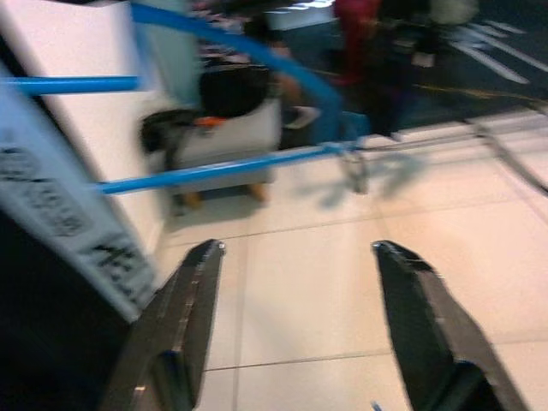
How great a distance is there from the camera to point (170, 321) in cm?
7.4

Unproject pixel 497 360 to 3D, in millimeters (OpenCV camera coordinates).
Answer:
(42, 30, 67)

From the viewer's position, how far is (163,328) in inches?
2.84

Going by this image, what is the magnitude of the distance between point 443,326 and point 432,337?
0.011m

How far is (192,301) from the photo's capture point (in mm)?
78

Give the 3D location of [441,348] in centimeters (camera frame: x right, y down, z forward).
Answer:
(3.6, 3.2, 7.6)

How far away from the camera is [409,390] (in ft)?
0.280

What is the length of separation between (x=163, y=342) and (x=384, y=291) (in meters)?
0.069

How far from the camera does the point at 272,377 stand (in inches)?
36.67

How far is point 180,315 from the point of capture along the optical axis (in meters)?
0.075

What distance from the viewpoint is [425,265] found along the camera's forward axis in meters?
0.096

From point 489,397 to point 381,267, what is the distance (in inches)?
1.83

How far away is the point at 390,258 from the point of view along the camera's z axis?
0.342 feet

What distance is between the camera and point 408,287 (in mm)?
88

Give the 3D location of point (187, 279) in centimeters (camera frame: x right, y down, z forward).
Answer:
(-2.1, 1.8, 8.4)
